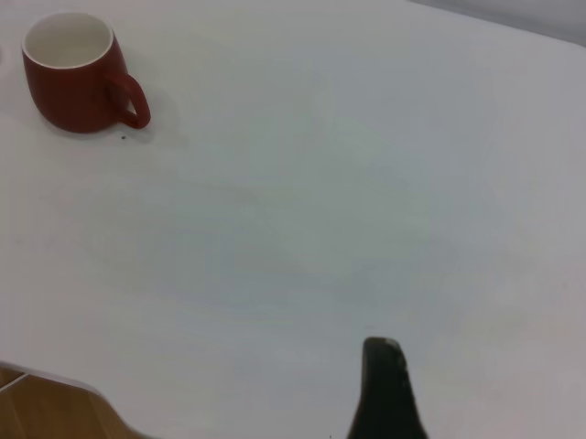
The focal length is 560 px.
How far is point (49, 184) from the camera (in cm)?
53.6
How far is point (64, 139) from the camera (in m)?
0.564
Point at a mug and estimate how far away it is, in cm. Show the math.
Position in the image: (82, 89)
Edges: (33, 101), (122, 57)
Size in the image = √((122 - 33)² + (101 - 57)²) = 99 px
True size ≈ 9.5 cm
Distance from the camera = focal length · true size / size in the image = 560 · 9.5 / 99 = 53.7 cm
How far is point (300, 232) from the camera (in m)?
0.532
